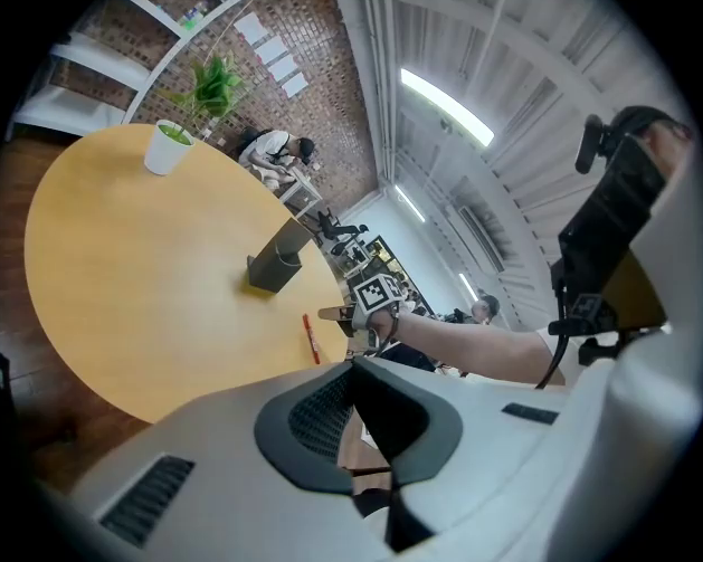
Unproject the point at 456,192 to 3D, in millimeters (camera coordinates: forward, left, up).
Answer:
(2587, -1932, 1621)

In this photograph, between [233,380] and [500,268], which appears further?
[500,268]

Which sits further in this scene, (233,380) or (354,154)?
(354,154)

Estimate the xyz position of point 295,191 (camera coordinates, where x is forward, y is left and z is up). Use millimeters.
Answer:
(3041, 1119, 1791)

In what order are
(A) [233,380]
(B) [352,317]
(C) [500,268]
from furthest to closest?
(C) [500,268] → (B) [352,317] → (A) [233,380]

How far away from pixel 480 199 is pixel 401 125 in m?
1.949

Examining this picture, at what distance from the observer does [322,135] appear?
7.094 feet

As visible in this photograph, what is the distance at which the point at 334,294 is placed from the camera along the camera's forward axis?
0.718 meters

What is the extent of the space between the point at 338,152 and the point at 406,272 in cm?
329.3

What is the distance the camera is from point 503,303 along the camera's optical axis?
3164 mm

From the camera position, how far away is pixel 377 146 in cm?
307.0

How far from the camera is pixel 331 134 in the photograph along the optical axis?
2.239 meters

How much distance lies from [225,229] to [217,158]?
1.449 feet

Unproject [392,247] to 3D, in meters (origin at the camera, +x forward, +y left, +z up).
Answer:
(4.535, -1.145, 0.930)

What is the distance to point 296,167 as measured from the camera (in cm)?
248.2

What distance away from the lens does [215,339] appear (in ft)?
0.663

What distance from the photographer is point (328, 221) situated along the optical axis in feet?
10.065

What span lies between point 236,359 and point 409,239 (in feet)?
15.410

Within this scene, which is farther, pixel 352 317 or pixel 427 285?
pixel 427 285

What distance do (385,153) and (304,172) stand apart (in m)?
1.889

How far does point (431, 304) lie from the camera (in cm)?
424.9

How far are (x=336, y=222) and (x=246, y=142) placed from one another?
2.343 meters

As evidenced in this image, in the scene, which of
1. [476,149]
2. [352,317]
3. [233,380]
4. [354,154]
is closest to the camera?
[233,380]
